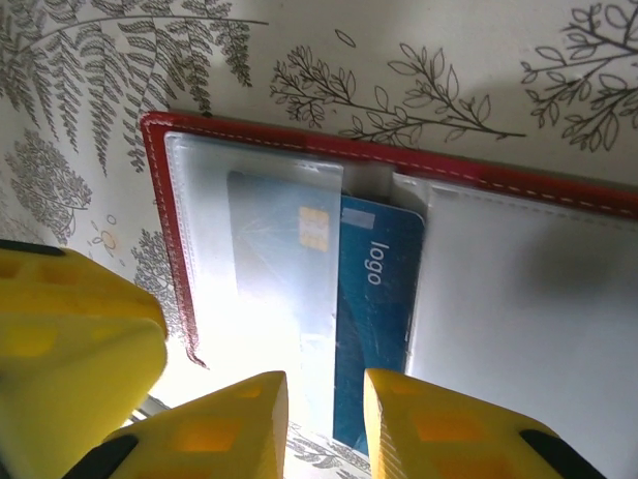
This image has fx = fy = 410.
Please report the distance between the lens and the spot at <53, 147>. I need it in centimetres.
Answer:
17.2 cm
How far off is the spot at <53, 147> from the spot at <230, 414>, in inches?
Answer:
6.2 in
